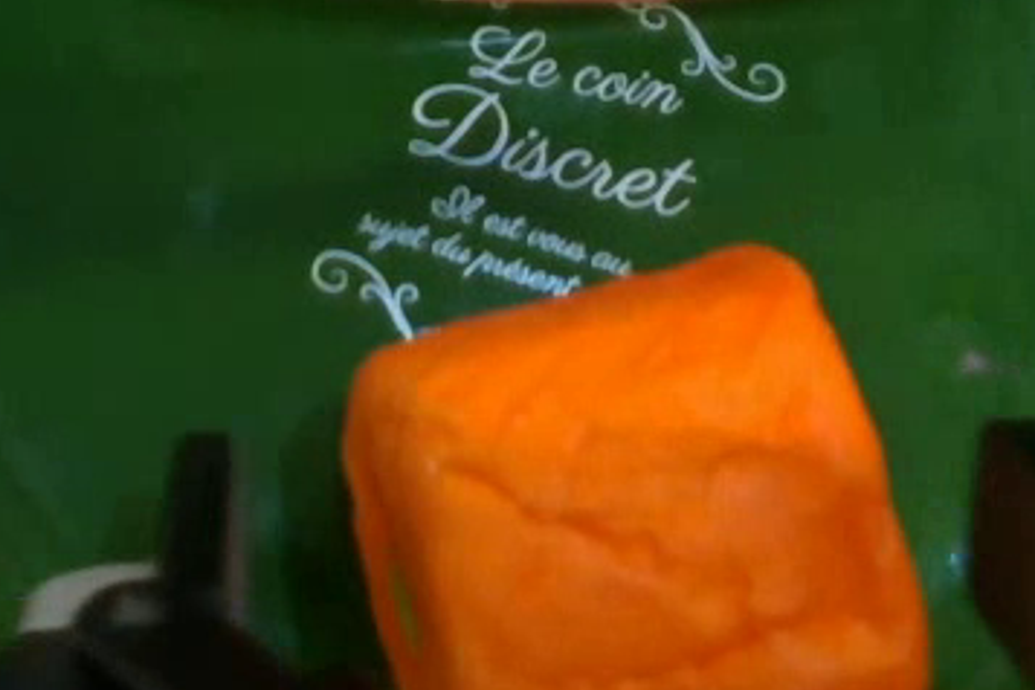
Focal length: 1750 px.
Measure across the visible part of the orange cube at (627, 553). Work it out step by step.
True size ~ 6.0 cm
Edges: (375, 622), (889, 482)
Size in the image = sqrt((889 - 375)**2 + (622 - 482)**2) = 533 px
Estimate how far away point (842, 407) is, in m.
0.173
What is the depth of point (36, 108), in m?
0.234
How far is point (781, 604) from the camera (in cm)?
16.9
